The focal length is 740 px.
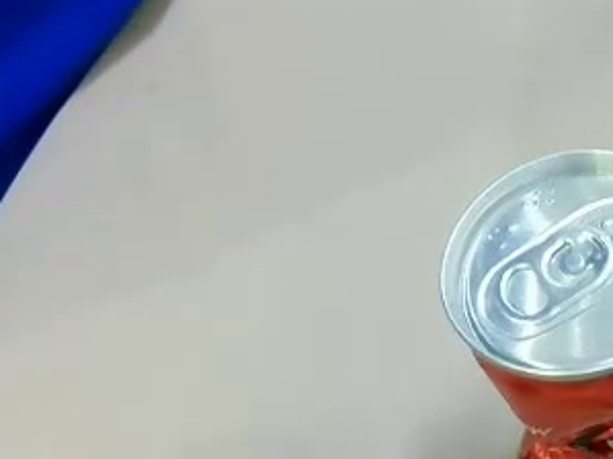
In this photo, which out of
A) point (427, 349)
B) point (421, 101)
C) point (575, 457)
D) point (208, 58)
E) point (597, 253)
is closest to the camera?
point (597, 253)

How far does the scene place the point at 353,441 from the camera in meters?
0.24

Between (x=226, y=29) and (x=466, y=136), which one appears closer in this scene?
(x=466, y=136)

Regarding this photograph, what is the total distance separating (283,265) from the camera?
0.29 metres

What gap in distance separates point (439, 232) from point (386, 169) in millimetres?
42

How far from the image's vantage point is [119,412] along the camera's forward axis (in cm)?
25.9

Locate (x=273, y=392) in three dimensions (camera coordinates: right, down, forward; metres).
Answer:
(-0.012, 0.056, 0.255)

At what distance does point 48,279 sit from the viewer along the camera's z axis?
30.4cm

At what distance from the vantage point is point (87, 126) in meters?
0.36

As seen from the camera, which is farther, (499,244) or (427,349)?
(427,349)

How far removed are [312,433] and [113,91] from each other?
22.2 cm

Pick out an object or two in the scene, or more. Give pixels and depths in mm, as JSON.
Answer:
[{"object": "red can", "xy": [579, 332], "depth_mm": 122}]

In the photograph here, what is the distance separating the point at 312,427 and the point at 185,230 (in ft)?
0.35

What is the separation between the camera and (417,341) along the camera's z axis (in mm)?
261

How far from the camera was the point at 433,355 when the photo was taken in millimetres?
256

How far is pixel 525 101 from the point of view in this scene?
335mm

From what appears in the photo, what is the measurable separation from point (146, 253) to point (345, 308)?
0.09 m

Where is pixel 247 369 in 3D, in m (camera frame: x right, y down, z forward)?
(-0.022, 0.050, 0.263)
